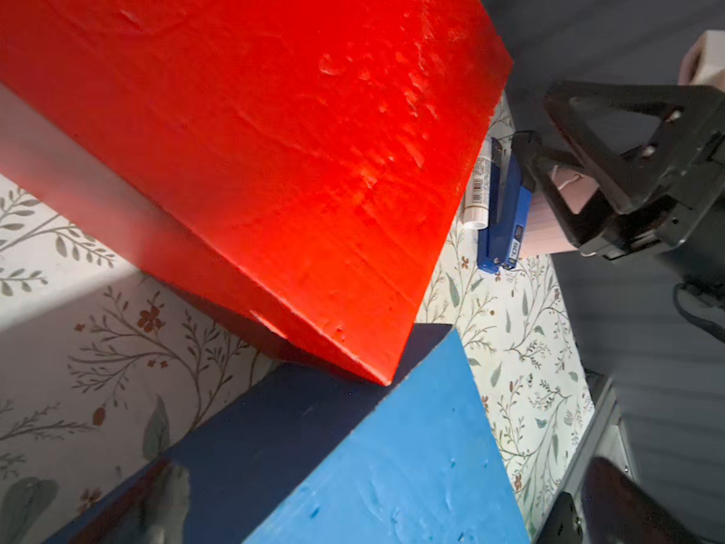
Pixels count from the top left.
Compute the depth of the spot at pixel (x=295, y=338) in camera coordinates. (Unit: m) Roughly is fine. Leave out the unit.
0.20
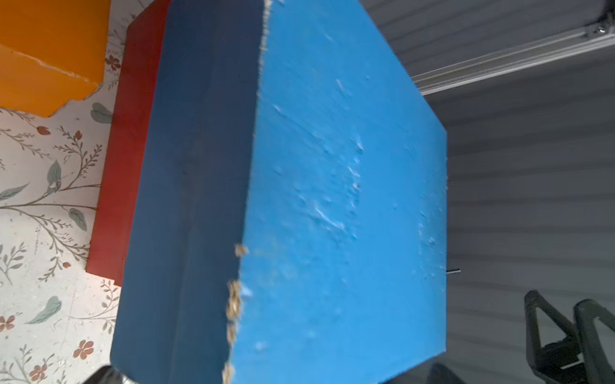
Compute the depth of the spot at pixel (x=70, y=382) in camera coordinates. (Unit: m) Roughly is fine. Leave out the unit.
0.25
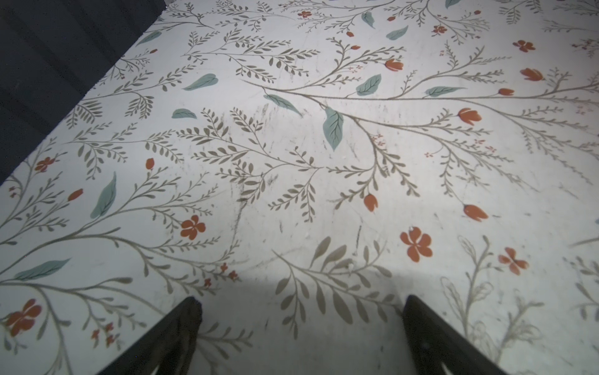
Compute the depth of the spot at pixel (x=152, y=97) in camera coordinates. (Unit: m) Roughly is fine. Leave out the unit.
0.19
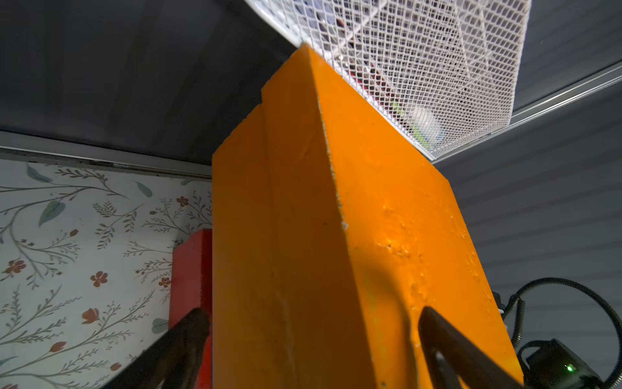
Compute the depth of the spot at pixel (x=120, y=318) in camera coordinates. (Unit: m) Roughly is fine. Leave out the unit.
0.28
